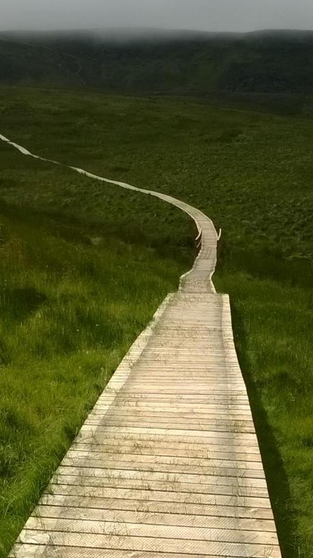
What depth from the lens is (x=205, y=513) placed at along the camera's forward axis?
14.2 ft

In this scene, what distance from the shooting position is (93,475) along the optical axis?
479cm

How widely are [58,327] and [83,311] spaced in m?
1.00

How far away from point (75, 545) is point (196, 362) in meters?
4.46

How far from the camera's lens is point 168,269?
1721 centimetres

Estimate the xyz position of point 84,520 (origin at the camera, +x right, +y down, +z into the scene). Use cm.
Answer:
(-50, 170, 416)

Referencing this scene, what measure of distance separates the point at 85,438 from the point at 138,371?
7.17 ft

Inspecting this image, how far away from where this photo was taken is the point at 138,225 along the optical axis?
25.5 metres

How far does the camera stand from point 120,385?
696 cm

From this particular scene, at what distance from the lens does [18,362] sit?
7.51m

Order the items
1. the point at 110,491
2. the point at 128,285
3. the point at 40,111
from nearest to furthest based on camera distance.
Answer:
the point at 110,491
the point at 128,285
the point at 40,111

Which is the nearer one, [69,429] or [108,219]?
[69,429]

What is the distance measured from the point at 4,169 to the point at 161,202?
17590 millimetres

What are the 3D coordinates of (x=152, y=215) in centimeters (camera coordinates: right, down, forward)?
(-21, -317, 2755)

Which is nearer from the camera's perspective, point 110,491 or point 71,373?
point 110,491

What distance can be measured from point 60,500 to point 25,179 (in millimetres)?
36240

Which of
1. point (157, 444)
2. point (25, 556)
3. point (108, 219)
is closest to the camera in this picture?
point (25, 556)

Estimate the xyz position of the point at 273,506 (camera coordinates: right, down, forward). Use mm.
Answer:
(1055, 2031, 5204)

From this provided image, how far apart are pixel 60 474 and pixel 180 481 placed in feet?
3.23

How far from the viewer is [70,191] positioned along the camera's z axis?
3418 cm

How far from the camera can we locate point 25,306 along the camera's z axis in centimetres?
931

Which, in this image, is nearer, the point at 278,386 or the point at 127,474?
the point at 127,474

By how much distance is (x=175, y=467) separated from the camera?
5.03 meters
